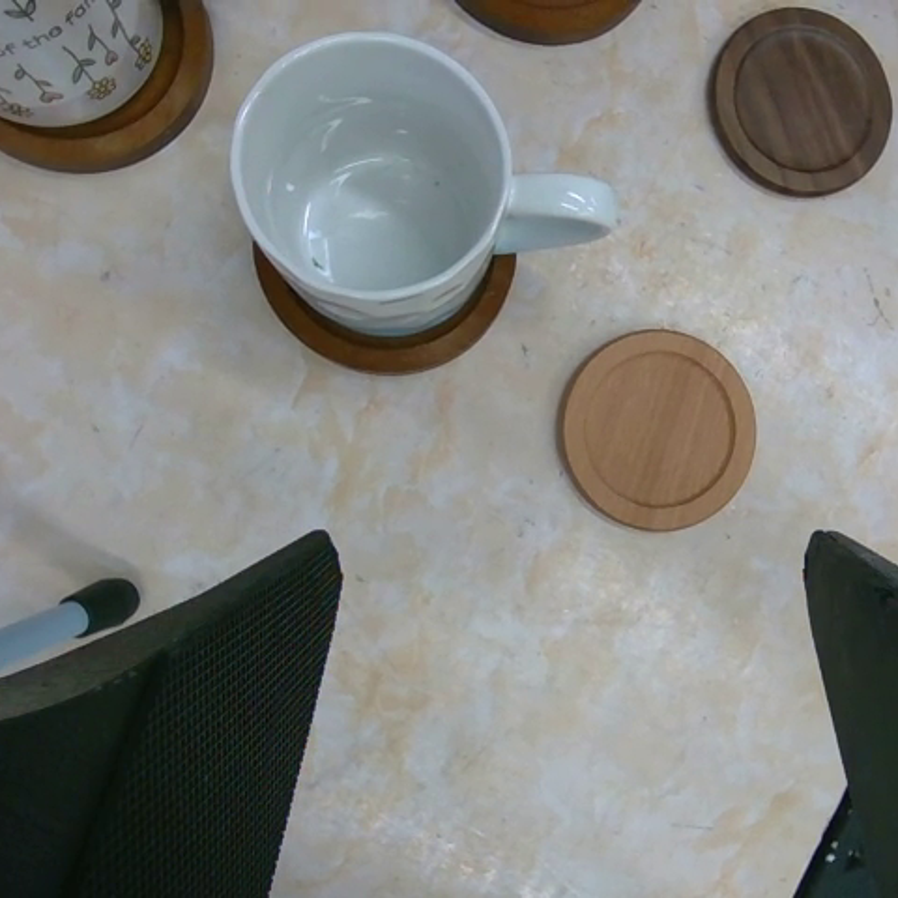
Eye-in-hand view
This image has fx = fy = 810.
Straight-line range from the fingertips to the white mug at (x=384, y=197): 243mm.
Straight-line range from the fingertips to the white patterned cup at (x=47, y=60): 268mm.
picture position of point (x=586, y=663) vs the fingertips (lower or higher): Lower.
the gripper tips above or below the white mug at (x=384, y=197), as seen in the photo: Below.
